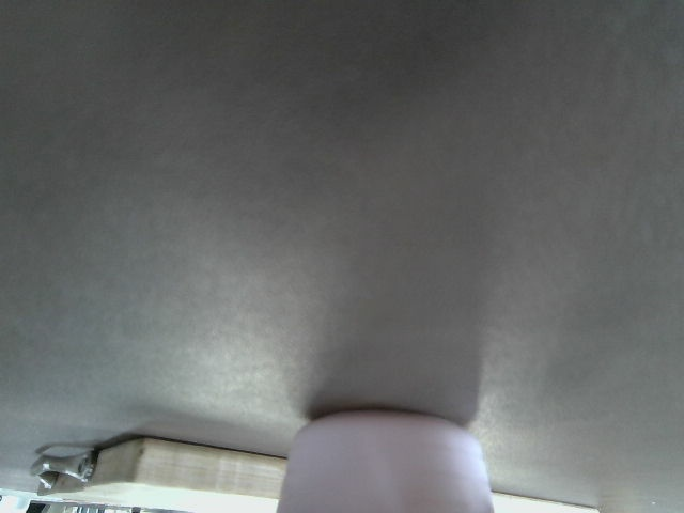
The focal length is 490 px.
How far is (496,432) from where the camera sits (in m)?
0.153

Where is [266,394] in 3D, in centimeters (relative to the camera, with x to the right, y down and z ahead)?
(-2.0, 3.7, 13.1)

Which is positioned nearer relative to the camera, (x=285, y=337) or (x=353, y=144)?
(x=353, y=144)

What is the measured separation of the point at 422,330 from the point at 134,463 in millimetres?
155

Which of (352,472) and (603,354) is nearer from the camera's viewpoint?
(603,354)

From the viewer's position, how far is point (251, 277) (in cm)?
7.2

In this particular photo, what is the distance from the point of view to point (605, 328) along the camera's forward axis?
80 millimetres

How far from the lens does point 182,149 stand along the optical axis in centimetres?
4.9

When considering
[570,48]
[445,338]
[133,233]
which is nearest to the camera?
[570,48]

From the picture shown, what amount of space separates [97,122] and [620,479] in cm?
26.0

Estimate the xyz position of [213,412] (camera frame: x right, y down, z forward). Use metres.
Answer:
(-0.040, 0.048, 0.152)

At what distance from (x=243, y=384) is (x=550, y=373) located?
7.1 centimetres

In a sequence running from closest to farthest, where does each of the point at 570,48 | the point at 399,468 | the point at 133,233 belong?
1. the point at 570,48
2. the point at 133,233
3. the point at 399,468

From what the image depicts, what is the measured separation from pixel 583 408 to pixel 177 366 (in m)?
0.099

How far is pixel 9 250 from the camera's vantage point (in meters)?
0.070

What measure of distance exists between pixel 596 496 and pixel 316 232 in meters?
0.310

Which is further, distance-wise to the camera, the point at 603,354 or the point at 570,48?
the point at 603,354

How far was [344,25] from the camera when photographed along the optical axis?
3.6 cm

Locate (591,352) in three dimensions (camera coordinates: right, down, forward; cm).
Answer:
(4.5, 1.8, 9.0)

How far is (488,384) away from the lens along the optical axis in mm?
110

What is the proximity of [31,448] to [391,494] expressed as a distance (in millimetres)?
231

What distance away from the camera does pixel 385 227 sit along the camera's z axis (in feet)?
0.192

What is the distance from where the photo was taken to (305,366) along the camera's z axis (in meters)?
0.107
